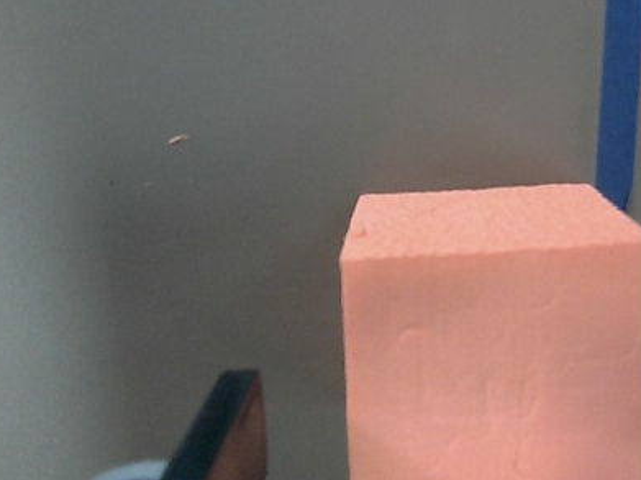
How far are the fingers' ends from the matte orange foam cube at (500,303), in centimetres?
approx 2.7 cm
